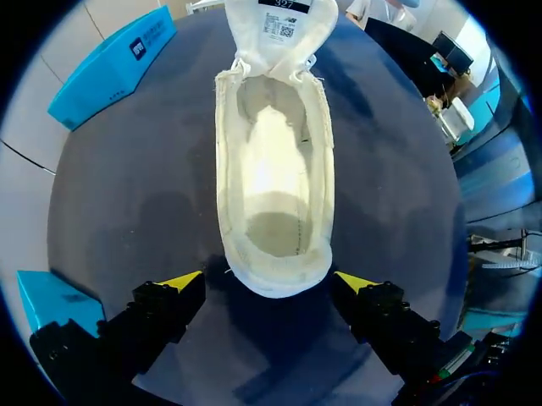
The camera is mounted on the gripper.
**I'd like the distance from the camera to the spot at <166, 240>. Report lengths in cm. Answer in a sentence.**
I'd say 17.8 centimeters.

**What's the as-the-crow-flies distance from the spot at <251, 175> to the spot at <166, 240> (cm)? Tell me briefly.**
Looks like 12.2 centimeters.

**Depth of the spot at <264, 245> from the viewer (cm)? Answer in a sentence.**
That's 17.2 centimeters.

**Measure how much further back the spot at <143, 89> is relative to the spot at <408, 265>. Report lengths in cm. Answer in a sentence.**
The spot at <143, 89> sits 7.0 centimeters further back.

